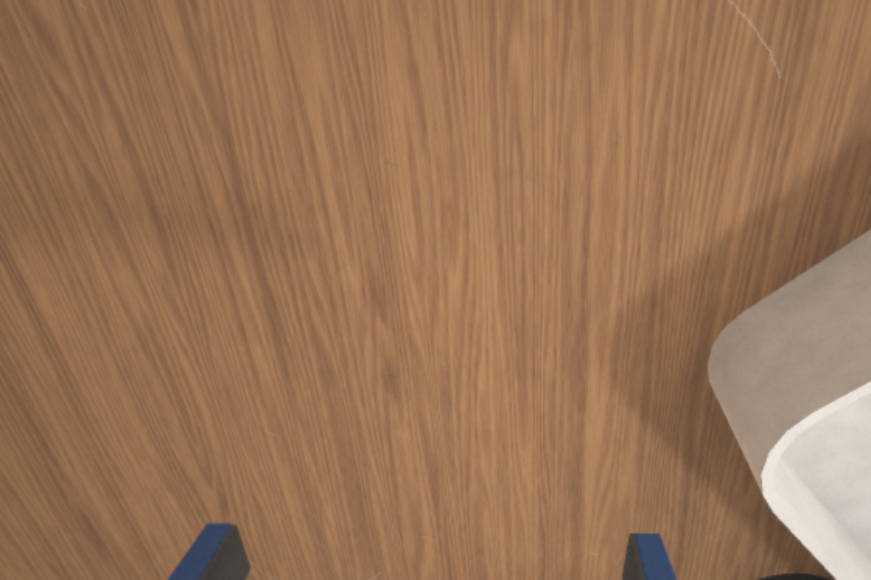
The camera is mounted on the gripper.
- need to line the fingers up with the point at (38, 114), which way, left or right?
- Hmm, left.
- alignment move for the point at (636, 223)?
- Shift it 7.6 centimetres right and 2.9 centimetres up.
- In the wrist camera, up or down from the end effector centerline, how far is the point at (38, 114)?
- It's 7.5 centimetres up.
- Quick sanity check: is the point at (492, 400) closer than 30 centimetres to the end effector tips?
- yes
